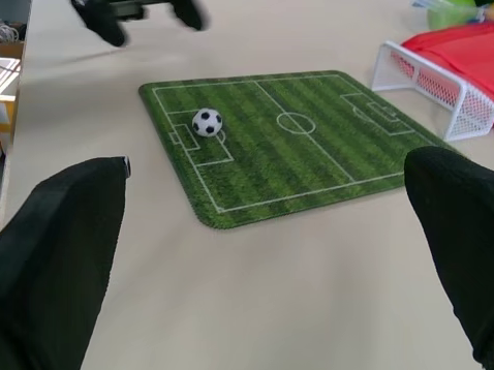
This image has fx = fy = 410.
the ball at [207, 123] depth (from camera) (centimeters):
32
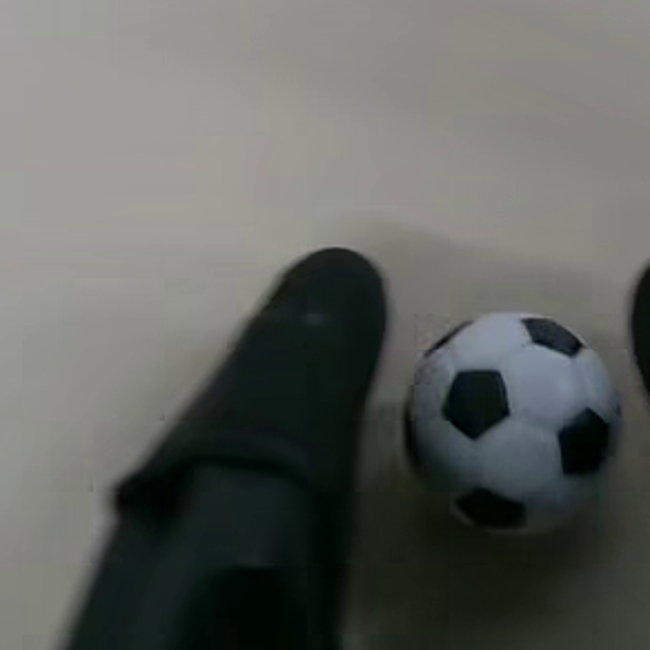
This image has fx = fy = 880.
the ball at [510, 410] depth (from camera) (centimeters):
9
